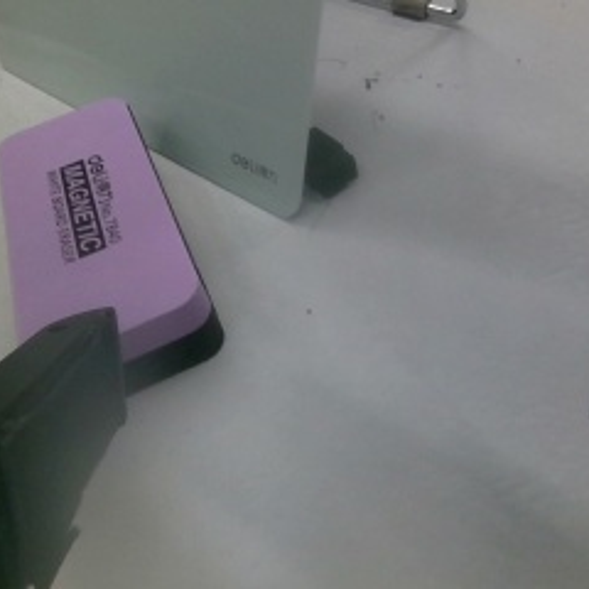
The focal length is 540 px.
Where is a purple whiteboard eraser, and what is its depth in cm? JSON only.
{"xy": [96, 246], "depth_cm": 15.5}
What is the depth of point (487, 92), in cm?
21.7
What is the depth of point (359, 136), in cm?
21.1
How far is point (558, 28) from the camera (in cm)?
23.8
